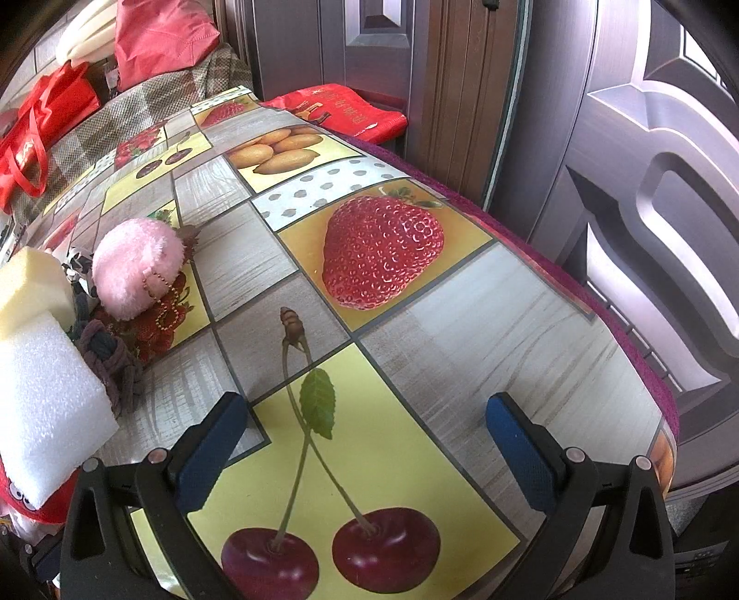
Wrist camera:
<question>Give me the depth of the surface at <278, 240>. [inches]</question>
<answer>6.2 in.</answer>
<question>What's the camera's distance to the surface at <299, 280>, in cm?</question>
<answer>14.1 cm.</answer>
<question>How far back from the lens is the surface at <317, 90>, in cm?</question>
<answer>54.6 cm.</answer>
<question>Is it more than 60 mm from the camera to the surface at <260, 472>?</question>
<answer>Yes.</answer>
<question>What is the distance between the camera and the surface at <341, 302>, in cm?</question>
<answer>13.4 cm.</answer>
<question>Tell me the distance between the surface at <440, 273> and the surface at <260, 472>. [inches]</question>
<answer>4.9 in.</answer>
